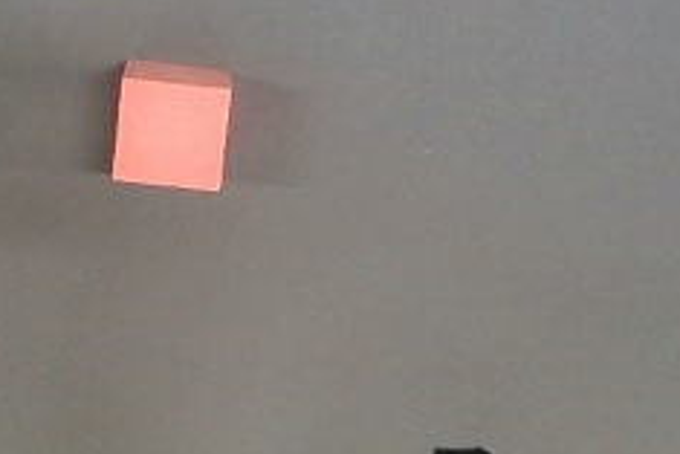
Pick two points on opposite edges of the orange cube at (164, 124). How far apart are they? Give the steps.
Actual size ≈ 6.0 cm
Edge pixels: (120, 120), (227, 131)
Size in pixels = √((227 − 120)² + (131 − 120)²) = 108 px
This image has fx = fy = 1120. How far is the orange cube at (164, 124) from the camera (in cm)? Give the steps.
Distance = focal length × actual size / size in pixels = 1120 × 6.0 / 108 = 62.2 cm
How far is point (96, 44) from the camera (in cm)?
68.1
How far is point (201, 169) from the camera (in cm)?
63.5
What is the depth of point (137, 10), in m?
0.676
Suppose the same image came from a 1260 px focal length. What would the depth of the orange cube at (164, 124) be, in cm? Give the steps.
Distance = focal length × actual size / size in pixels = 1260 × 6.0 / 108 = 70.0 cm
